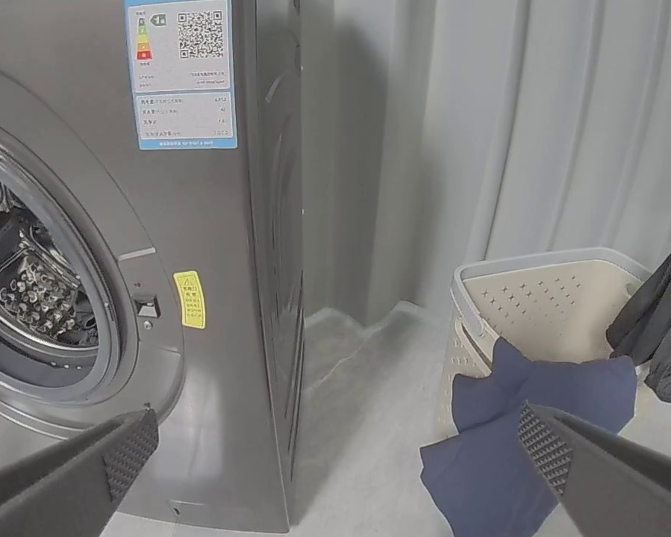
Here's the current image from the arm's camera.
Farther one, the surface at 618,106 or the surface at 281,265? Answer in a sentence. Of the surface at 618,106 and the surface at 281,265, the camera is farther from the surface at 618,106.
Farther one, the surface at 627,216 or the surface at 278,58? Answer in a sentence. Of the surface at 627,216 and the surface at 278,58, the camera is farther from the surface at 627,216.
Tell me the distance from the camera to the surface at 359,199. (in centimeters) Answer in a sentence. The surface at 359,199 has a depth from the camera of 82.5 cm.
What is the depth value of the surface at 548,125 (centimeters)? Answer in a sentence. The surface at 548,125 is at a depth of 74.4 cm.
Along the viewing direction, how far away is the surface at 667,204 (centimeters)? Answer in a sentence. The camera sees the surface at 667,204 at a depth of 83.2 cm.
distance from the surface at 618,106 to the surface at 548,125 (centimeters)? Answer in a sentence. In the real scene, the surface at 618,106 and the surface at 548,125 are separated by 20.4 cm, point to point.
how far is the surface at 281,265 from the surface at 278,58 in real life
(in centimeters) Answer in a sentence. The distance from the surface at 278,58 to the surface at 281,265 is 19.1 cm.
